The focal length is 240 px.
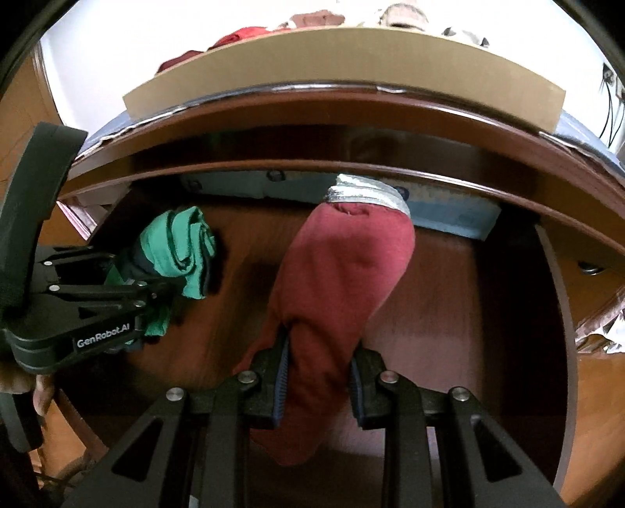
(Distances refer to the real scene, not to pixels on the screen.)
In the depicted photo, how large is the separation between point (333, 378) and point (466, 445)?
0.057m

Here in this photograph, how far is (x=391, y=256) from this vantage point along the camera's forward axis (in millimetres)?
92

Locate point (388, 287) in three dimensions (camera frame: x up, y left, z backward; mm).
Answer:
(-8, -29, -93)

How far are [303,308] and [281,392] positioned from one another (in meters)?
0.033

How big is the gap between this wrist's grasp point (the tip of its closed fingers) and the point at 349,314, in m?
0.045

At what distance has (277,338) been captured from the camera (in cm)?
9.3

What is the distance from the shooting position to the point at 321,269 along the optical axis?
0.095 m

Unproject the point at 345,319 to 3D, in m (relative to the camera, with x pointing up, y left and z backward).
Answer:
(-0.020, -0.011, -0.089)

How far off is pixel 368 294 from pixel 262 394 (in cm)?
5.4

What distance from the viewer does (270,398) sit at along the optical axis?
0.211 feet

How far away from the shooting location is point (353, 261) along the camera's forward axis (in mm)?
94

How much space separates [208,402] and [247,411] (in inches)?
0.59

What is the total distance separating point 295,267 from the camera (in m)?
0.099

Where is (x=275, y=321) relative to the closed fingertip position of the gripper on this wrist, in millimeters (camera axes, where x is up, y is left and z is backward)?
(12, 19, 24)

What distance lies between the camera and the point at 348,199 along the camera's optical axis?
0.102 m

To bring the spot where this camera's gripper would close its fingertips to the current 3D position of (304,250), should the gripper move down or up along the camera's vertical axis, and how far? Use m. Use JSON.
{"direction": "up", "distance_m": 0.043}

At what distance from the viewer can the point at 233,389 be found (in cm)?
6.4

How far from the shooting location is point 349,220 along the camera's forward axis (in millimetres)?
97

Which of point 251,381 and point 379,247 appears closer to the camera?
point 251,381

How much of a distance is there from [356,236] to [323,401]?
0.071 meters

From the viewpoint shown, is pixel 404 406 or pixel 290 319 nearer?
pixel 404 406

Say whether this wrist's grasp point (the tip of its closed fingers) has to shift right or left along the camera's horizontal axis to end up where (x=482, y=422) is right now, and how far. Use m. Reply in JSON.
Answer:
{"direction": "right", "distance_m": 0.047}

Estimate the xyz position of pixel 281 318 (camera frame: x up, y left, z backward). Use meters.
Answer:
(-0.022, 0.014, -0.098)
